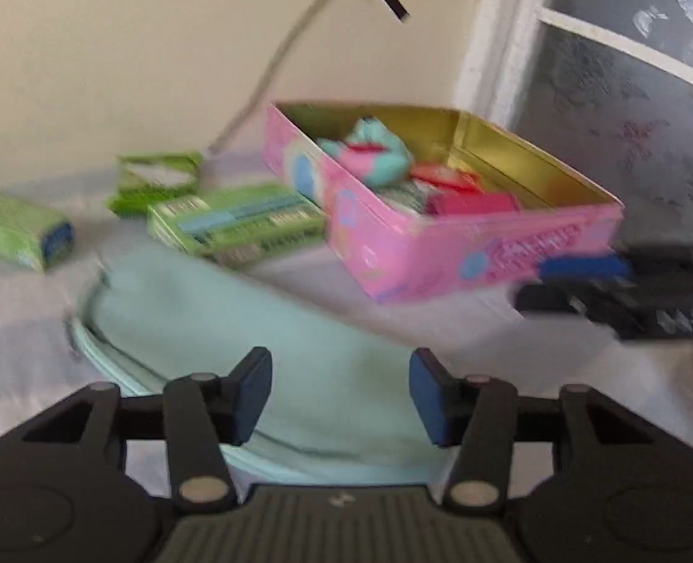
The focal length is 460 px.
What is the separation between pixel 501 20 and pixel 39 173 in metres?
0.689

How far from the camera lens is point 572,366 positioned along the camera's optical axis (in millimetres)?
312

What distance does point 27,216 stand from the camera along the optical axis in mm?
289

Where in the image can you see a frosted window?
(687, 39)

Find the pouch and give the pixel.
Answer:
[252,335]

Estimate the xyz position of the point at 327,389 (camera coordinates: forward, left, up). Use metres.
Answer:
(0.240, 0.010, -0.058)

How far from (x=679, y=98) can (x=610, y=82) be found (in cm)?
11.3

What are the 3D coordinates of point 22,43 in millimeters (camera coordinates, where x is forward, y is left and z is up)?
(321, 320, 228)

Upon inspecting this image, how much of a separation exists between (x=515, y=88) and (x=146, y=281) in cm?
65.2

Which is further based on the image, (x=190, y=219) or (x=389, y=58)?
(x=389, y=58)

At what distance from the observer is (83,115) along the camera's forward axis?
407 millimetres

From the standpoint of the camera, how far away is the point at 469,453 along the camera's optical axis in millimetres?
72

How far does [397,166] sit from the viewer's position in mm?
452

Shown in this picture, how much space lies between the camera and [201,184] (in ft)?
1.456

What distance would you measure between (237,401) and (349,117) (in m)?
0.522

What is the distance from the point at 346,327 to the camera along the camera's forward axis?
0.873ft

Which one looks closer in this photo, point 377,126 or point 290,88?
point 377,126

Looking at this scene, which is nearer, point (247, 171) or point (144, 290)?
point (144, 290)

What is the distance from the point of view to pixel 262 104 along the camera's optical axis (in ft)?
1.747

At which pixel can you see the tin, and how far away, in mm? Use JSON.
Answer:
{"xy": [473, 237], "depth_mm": 337}
